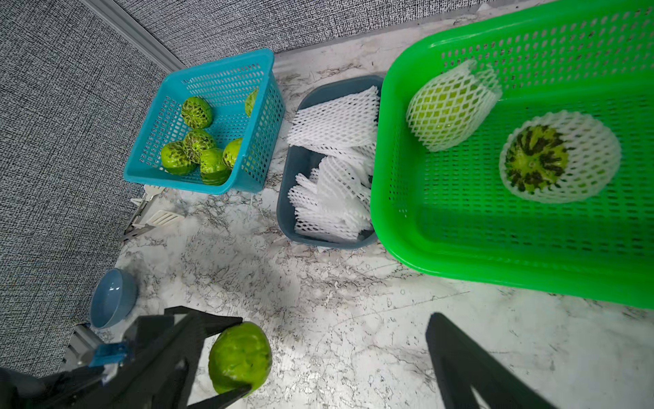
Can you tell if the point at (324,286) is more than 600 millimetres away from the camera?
No
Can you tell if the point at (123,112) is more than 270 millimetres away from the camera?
Yes
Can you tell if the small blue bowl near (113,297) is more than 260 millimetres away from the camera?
Yes
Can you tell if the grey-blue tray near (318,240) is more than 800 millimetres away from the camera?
No
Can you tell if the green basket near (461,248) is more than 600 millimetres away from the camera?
No
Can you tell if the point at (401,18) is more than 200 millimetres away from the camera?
Yes
